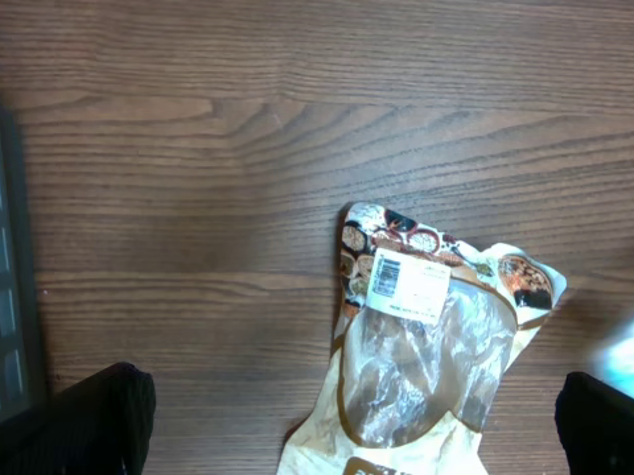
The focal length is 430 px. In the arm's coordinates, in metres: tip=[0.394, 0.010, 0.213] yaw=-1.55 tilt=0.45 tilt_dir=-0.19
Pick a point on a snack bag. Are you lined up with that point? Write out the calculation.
Snack bag: at (448, 305)
Going straight down, the gripper lands at: (320, 281)
Gap right in the image ≈ 0.080 m
Gap up in the image ≈ -0.010 m
Image right, in the arm's axes = (cos(yaw), sin(yaw)) = (cos(-1.55), sin(-1.55)) = (0.021, -1.000)
Image up, in the arm's axes = (-sin(yaw), cos(yaw)) = (1.000, 0.021)
Move = gap right · image right + gap up · image up = 0.080 · (0.021, -1.000) + (-0.010) · (1.000, 0.021) = (-0.008, -0.080) m
New position = tip + move = (0.394, 0.010) + (-0.008, -0.080) = (0.386, -0.070) m
Length of the move = √((-0.008)² + (-0.080)²) = 0.080 m
Lined up (within 0.02 m)? 0.080 ≥ 0.02, so no
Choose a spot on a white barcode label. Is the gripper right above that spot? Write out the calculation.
White barcode label: at (410, 279)
Going straight down, the gripper lands at: (320, 281)
Gap right in the image ≈ 0.055 m
Gap up in the image ≈ 0.007 m
Image right, in the arm's axes = (cos(yaw), sin(yaw)) = (cos(-1.55), sin(-1.55)) = (0.021, -1.000)
Image up, in the arm's axes = (-sin(yaw), cos(yaw)) = (1.000, 0.021)
Move = gap right · image right + gap up · image up = 0.055 · (0.021, -1.000) + 0.007 · (1.000, 0.021) = (0.008, -0.055) m
New position = tip + move = (0.394, 0.010) + (0.008, -0.055) = (0.402, -0.045) m
Length of the move = √(0.008² + (-0.055)²) = 0.056 m
Lined up (within 0.02 m)? 0.056 ≥ 0.02, so no
